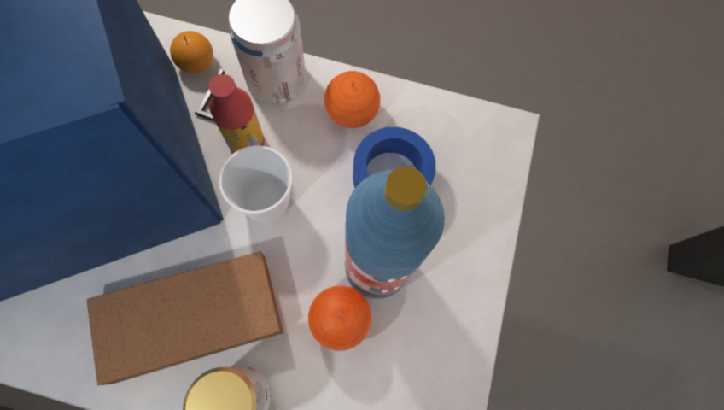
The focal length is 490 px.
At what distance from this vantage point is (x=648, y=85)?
147.8cm

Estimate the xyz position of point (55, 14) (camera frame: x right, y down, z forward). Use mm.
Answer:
(-240, -149, 382)

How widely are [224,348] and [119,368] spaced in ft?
0.391

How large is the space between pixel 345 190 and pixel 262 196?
0.115m

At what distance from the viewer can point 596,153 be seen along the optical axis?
1401 mm

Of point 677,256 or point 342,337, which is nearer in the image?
point 342,337

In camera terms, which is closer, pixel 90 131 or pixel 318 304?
pixel 90 131

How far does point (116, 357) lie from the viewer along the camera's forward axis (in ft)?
1.863

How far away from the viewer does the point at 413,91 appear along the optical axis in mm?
736

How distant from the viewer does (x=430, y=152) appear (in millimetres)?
654

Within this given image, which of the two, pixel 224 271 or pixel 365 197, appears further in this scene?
pixel 224 271

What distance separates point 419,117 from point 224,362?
0.432m

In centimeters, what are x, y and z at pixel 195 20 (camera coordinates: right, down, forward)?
(-50.8, -56.3, 148.8)

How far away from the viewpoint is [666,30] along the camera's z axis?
60.79 inches

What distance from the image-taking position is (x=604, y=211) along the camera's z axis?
4.420 feet

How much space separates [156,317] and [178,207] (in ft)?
0.454

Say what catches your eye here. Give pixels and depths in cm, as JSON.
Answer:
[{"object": "bottle", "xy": [234, 114], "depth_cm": 58.5}, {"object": "jar", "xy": [268, 48], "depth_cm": 59.6}, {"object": "cup", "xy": [257, 183], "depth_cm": 67.6}, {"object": "box", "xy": [182, 318], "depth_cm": 58.4}]

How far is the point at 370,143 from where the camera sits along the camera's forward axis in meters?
0.655
